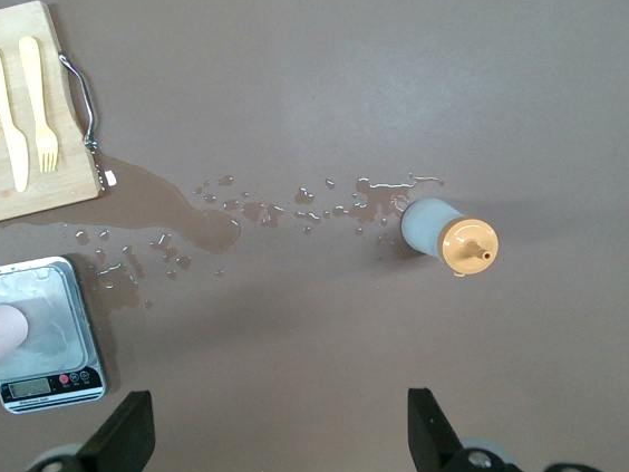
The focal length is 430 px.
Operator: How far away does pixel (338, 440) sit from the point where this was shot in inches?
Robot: 24.1
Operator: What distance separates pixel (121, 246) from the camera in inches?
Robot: 22.3
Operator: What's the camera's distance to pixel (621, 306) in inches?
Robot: 22.8
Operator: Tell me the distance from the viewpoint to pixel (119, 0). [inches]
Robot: 20.5
